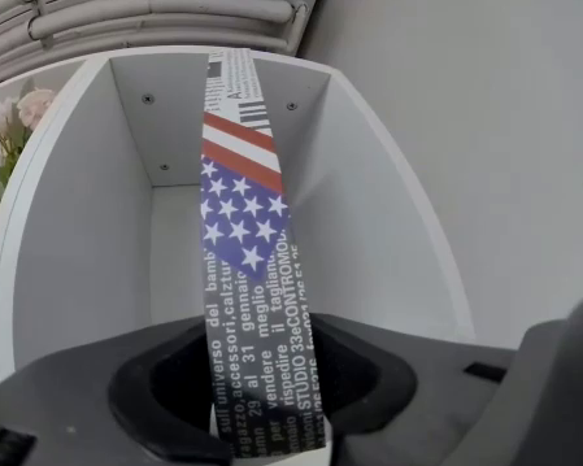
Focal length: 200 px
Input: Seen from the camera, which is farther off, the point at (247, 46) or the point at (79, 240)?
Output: point at (247, 46)
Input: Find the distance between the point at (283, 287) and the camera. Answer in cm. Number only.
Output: 7.9
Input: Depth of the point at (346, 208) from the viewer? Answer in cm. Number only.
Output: 23.1
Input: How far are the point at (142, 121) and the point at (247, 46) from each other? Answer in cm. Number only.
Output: 72.3
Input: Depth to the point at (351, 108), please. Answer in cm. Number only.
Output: 19.5
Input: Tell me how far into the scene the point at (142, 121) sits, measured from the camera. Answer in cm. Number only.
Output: 17.9
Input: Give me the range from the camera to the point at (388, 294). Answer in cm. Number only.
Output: 18.5
